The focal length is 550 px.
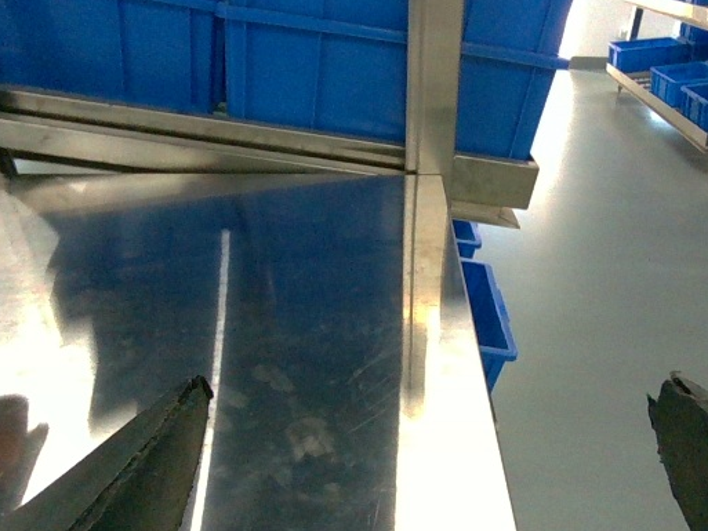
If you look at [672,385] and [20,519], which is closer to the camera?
[20,519]

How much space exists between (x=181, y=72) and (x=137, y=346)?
0.544 metres

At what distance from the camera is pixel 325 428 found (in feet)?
1.205

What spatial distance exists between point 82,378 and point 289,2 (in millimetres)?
550

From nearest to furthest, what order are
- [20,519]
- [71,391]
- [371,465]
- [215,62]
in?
[20,519], [371,465], [71,391], [215,62]

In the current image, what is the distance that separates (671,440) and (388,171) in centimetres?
70.8

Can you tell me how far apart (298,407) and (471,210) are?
21.57 inches

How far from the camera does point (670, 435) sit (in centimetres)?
9.1

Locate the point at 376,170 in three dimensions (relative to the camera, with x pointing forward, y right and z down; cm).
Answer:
(78.2, 3.1, -13.4)

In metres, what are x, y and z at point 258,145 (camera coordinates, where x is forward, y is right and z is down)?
(0.802, -0.137, -0.173)

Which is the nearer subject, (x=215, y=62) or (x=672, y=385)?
(x=672, y=385)

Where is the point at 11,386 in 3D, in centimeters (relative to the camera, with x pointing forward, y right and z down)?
(40.7, -24.7, 8.8)

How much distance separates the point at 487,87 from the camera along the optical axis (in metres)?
0.774

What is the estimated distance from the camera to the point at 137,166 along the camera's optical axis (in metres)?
0.797

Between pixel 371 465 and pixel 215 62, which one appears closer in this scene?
pixel 371 465

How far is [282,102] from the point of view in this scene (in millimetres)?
808

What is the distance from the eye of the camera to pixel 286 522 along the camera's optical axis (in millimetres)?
308

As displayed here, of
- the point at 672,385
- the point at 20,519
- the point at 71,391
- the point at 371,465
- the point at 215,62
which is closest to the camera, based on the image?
the point at 20,519

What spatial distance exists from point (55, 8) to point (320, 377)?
2.370 feet

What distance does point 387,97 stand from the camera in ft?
2.581

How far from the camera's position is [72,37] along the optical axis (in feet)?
2.718

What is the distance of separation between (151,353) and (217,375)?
0.209 feet

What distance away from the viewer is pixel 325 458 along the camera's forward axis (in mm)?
345
